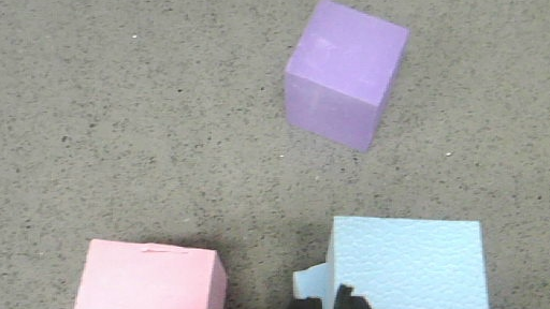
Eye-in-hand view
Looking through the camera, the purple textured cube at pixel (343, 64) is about 31.3 cm away.
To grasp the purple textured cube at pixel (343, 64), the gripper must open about 6.1 cm.
